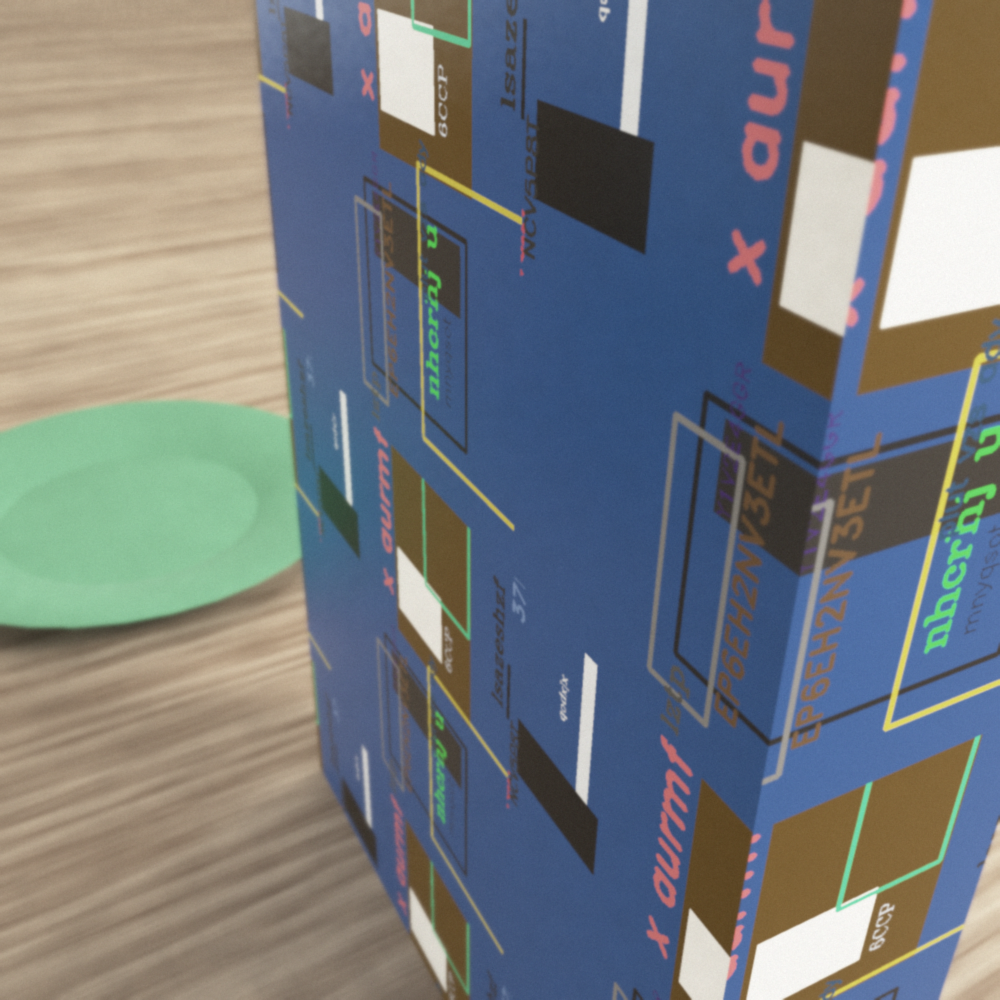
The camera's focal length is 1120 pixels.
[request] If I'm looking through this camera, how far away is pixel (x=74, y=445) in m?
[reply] Roughly 0.54 m
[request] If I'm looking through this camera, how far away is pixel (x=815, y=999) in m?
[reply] Roughly 0.17 m
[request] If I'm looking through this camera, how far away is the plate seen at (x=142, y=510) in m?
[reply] Roughly 0.50 m
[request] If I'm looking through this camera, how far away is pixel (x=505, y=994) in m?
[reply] Roughly 0.25 m
